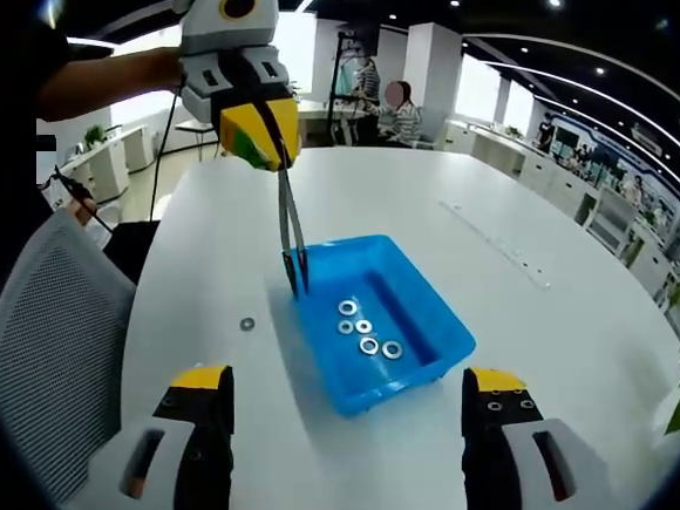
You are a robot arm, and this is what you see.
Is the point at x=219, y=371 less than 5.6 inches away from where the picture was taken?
Yes.

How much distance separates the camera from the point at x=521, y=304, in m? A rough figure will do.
Approximately 0.28 metres.

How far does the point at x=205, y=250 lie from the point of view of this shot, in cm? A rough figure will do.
Approximately 32 centimetres.

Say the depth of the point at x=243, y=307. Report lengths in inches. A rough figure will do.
Approximately 10 inches.

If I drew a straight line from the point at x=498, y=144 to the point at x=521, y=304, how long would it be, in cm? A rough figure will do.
Approximately 328 centimetres.

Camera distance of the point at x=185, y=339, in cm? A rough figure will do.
Approximately 21 centimetres.

